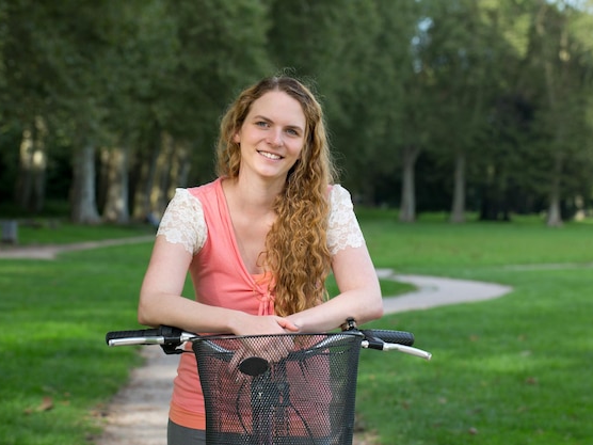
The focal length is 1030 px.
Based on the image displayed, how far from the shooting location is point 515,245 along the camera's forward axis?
37.8 m

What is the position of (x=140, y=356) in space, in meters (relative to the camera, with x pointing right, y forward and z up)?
(-1.62, 10.69, -1.39)

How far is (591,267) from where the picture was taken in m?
27.0

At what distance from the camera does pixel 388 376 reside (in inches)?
369

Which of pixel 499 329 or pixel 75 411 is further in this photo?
pixel 499 329

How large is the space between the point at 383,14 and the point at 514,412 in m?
48.0

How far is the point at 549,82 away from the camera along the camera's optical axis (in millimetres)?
65493

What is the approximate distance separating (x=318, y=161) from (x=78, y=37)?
29051 mm

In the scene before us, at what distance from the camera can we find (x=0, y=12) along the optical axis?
25562mm

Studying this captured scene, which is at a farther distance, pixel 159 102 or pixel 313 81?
pixel 159 102

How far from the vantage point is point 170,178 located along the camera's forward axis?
6144 centimetres

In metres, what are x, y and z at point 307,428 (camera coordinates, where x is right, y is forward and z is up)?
(0.03, 2.48, -0.50)

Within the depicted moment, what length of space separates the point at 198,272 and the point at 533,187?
6681 centimetres

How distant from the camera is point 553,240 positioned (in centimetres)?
4316

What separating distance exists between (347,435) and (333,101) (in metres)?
42.9

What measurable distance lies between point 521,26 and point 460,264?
38745mm

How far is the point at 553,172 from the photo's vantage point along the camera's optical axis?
67.3 meters

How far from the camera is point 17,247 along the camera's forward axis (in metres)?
28.6

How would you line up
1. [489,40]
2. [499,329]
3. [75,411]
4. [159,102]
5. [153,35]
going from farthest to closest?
[489,40] → [159,102] → [153,35] → [499,329] → [75,411]

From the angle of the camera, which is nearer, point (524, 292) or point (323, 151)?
point (323, 151)

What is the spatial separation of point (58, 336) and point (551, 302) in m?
8.94

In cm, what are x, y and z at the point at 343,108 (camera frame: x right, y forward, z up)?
(242, 5245, 582)

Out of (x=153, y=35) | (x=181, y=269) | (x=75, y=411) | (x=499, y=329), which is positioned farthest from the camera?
(x=153, y=35)
